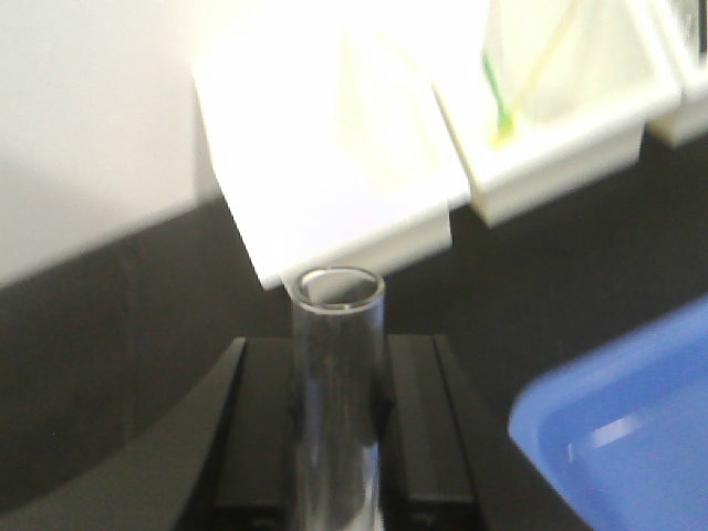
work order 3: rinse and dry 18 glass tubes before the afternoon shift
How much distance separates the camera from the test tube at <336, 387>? 3.9 inches
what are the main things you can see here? a clear tube, dark gripper fingers, white containers, a blue tray and a dark surface
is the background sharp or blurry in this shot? the background is blurry and out of focus.
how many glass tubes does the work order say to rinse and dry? it says to rinse and dry 18 glass tubes.
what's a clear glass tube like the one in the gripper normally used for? it's normally used for holding or mixing small amounts of liquid in a lab.
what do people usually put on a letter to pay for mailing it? a postage stamp
